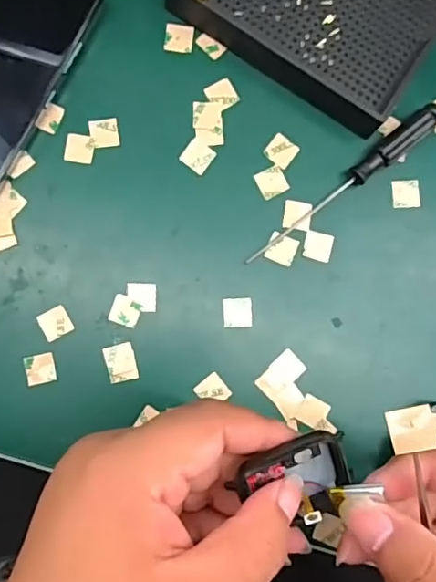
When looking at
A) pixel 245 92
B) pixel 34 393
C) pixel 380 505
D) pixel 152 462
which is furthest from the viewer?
pixel 245 92

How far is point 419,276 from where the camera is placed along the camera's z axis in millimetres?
328

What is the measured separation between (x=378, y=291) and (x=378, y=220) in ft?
0.130

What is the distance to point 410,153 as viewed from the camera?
33.3 cm

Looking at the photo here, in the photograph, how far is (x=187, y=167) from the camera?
31.8 centimetres

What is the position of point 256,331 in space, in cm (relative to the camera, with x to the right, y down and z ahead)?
(2.1, 2.3, 31.4)

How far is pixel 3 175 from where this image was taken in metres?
0.301

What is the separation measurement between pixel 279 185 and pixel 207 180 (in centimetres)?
4.0

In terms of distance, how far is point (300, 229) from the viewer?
1.053 feet

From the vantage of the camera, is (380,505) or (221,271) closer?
(380,505)

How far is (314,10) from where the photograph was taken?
12.61 inches

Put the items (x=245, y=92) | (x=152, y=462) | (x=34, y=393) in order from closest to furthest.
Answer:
1. (x=152, y=462)
2. (x=34, y=393)
3. (x=245, y=92)

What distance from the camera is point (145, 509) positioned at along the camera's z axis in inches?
7.12

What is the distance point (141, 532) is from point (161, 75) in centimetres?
24.3

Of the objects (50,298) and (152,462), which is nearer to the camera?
(152,462)

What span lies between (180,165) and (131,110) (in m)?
0.040

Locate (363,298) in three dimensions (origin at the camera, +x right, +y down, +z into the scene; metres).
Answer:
(0.080, 0.005, 0.321)

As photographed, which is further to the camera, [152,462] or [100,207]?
[100,207]

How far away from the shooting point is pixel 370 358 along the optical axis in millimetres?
318

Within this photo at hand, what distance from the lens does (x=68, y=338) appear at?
0.986 feet

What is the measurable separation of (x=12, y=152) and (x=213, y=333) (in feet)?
0.478

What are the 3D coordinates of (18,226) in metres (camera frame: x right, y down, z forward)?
(-0.108, -0.035, 0.302)

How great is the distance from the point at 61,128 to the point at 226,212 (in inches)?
4.00
